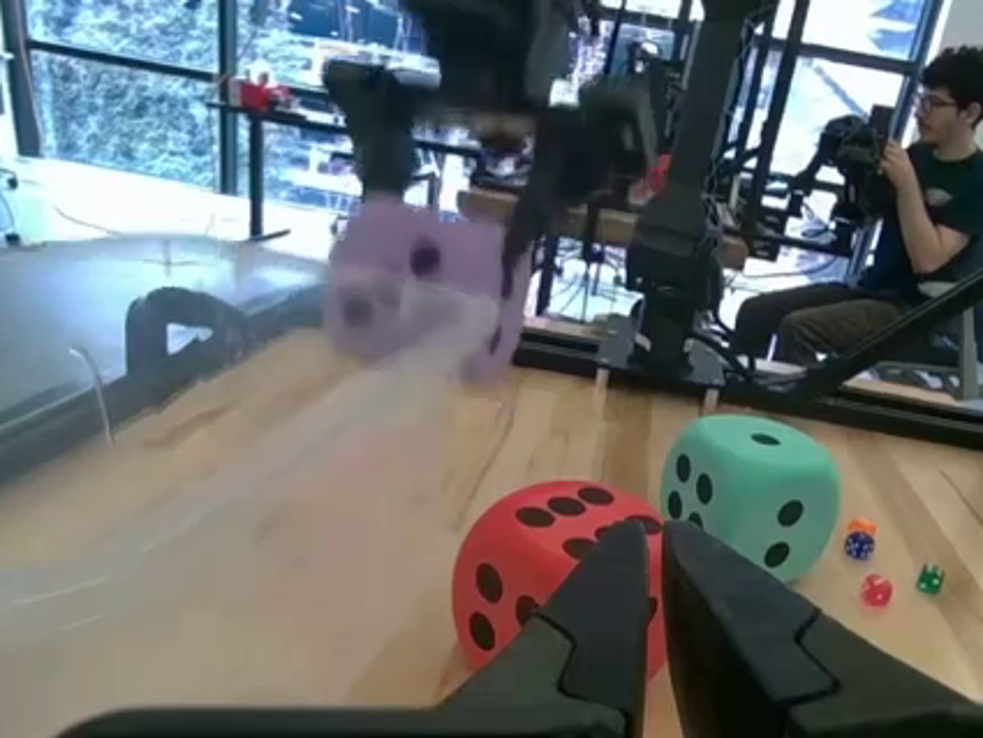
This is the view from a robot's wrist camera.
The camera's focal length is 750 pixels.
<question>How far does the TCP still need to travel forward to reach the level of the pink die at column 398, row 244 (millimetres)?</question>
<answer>286</answer>
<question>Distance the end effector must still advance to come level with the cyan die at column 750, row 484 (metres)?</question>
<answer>0.280</answer>
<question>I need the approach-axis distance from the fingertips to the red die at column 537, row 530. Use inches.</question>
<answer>7.1</answer>
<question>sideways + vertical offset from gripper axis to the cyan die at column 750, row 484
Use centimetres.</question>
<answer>right: 7.6, down: 11.7</answer>
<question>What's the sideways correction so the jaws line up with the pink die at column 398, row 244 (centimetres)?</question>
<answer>left: 10.8</answer>
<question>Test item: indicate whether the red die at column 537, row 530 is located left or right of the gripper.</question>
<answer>left</answer>
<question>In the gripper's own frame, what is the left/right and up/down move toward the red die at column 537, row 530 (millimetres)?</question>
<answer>left: 33, down: 92</answer>
